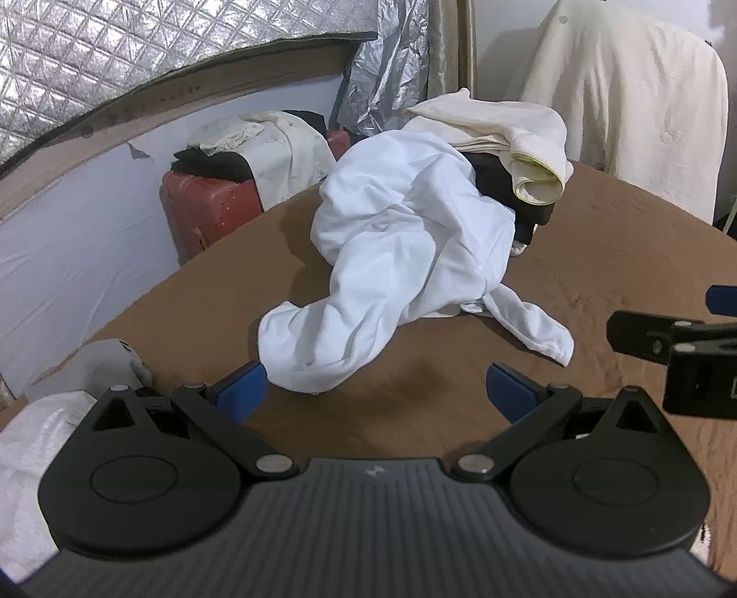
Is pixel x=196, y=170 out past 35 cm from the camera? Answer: Yes
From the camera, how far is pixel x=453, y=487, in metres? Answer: Its depth is about 0.056 m.
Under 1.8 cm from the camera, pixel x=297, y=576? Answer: No
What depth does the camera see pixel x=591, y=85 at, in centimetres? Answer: That's 78.3 cm.
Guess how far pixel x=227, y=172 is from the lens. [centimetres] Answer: Close to 58.9 cm.
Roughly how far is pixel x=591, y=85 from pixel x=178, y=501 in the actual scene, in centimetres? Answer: roughly 131.6 cm
